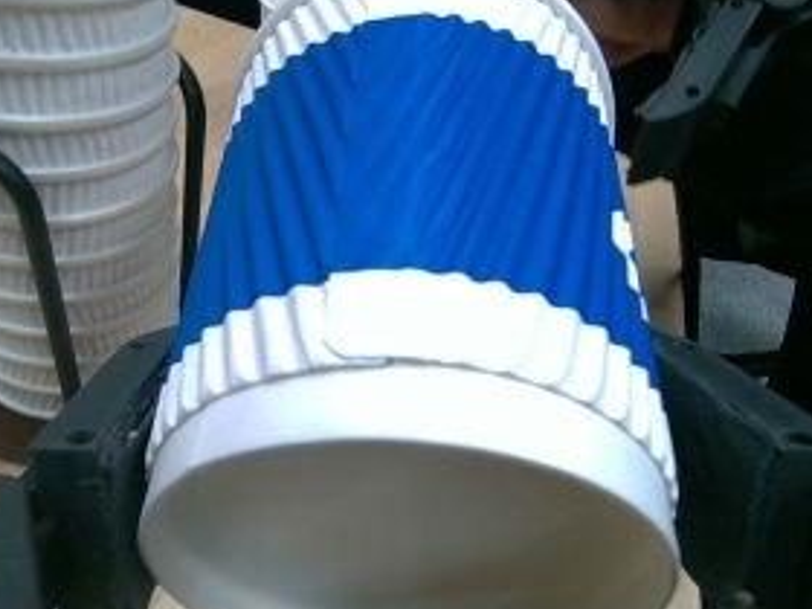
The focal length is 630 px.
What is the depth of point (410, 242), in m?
0.063
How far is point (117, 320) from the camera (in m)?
0.210
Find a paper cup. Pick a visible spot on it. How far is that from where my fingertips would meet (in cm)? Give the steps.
Where the fingertips would meet: at (391, 372), depth ≈ 11.4 cm
Paper cup: at (407, 523), depth ≈ 6.5 cm
Forward = object depth - fingertip depth = 6.5 - 11.4 = -4.9 cm
Right of the fingertips ≈ -0.2 cm
Down from the fingertips ≈ 1.2 cm
Total distance = sqrt(forward^2 + right^2 + down^2) = sqrt((-4.9)^2 + (-0.2)^2 + 1.2^2) = 5.0 cm
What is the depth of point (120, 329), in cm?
21.5
